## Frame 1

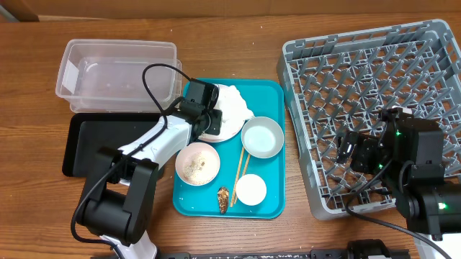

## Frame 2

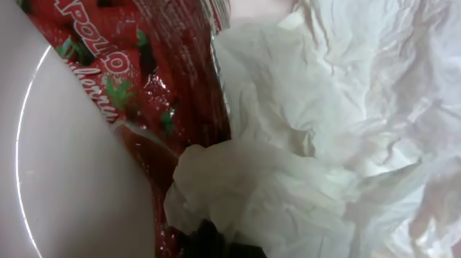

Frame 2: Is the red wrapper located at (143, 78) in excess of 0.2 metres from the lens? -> no
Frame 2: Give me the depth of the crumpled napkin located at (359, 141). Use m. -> 0.095 metres
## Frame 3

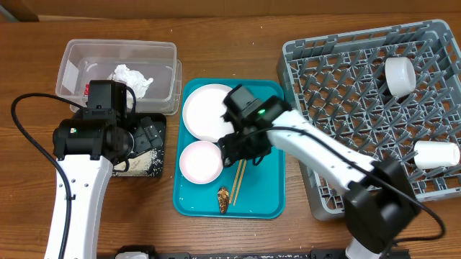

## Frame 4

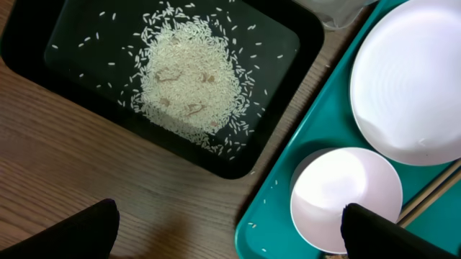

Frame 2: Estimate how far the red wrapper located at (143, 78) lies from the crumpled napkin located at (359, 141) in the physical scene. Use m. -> 0.073 metres
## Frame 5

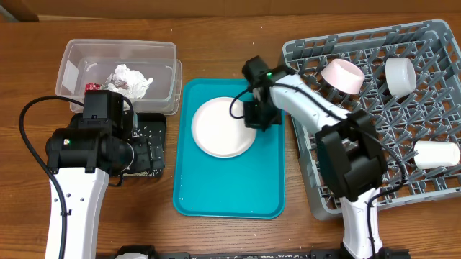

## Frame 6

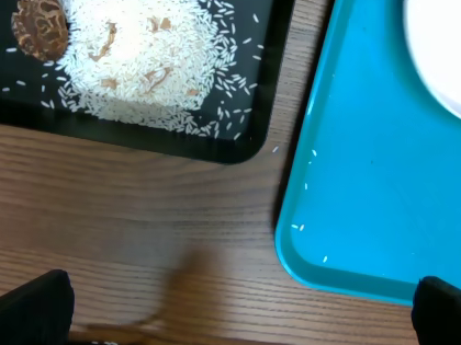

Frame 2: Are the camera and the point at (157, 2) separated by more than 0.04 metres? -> yes
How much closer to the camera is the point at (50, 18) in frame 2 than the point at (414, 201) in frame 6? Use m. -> 0.205 metres
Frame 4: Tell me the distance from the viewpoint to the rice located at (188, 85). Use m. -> 0.257 metres
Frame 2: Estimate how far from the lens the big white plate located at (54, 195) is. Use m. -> 0.100 metres
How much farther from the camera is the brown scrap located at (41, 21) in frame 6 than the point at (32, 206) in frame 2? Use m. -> 0.134 metres
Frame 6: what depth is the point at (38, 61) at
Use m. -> 0.260 metres
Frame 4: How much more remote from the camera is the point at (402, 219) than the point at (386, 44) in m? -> 0.043 metres
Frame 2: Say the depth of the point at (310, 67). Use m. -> 0.095 metres
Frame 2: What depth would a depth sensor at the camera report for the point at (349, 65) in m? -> 0.099 metres
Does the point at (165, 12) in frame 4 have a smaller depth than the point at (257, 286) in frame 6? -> yes
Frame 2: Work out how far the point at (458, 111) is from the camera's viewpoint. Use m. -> 0.098 metres
